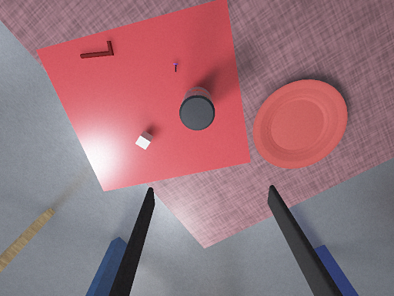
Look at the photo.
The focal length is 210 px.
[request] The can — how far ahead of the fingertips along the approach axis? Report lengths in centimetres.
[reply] 24.3
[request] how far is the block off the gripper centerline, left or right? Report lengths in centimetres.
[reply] left 13.2
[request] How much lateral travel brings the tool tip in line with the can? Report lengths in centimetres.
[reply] left 0.9
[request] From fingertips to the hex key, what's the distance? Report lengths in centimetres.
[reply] 43.2
